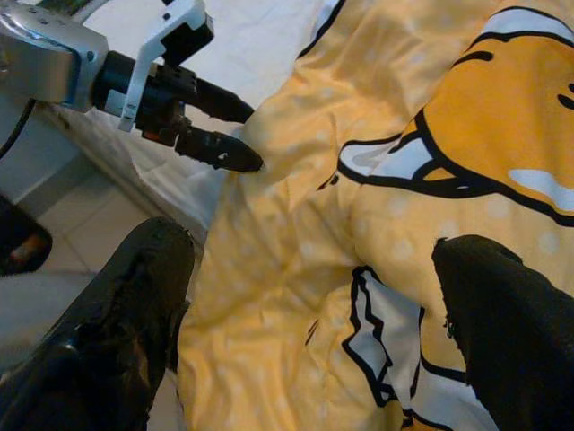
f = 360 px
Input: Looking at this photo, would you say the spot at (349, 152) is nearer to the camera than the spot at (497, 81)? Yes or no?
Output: no
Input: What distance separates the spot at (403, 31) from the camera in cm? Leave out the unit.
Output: 26.9
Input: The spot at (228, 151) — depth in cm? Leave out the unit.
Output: 30.2
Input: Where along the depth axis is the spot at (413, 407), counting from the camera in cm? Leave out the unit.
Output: 22.0
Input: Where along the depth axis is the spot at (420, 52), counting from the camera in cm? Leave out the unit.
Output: 25.8
